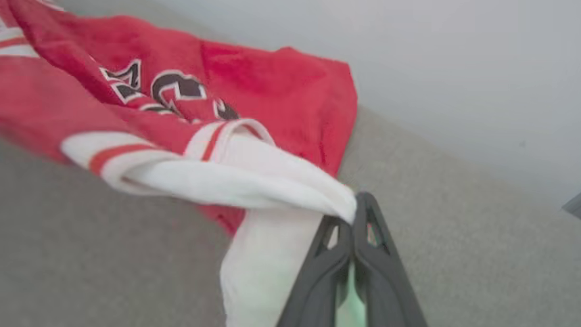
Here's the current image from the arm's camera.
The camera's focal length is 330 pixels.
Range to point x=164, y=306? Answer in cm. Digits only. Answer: 19.6
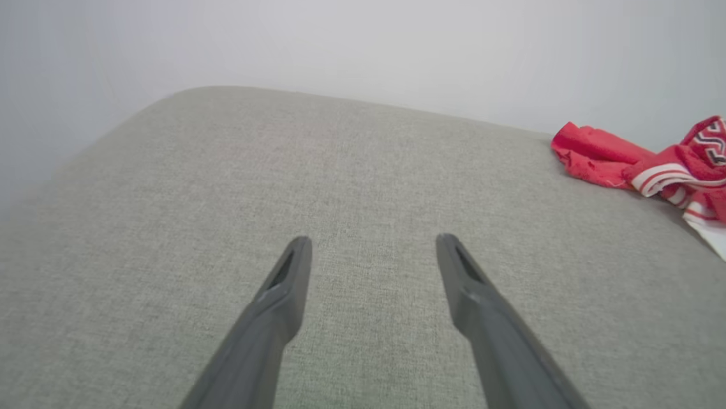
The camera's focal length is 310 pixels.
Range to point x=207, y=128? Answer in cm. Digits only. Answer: 34.7
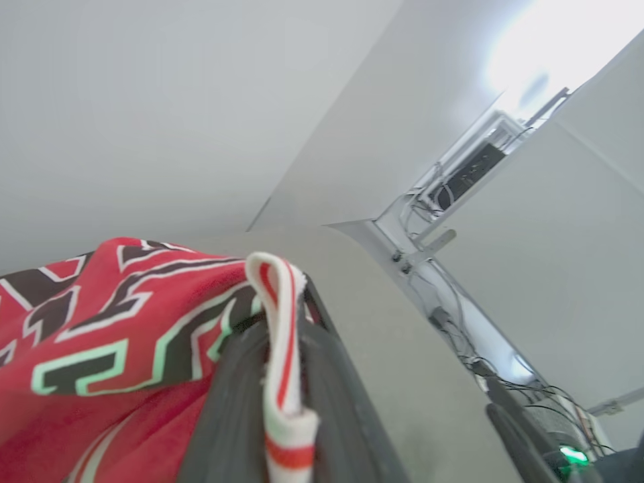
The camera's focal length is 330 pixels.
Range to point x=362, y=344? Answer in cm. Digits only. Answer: 45.4
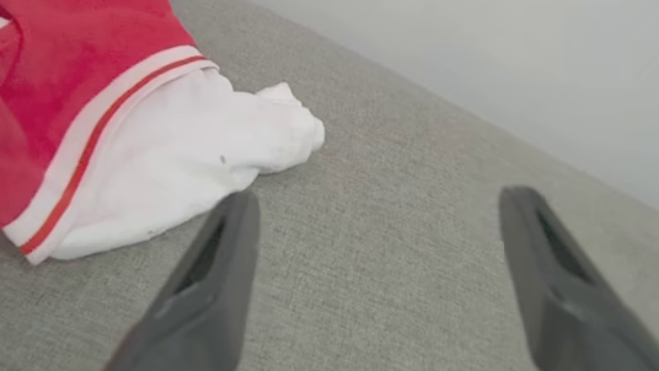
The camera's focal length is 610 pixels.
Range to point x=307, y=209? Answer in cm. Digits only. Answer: 30.3
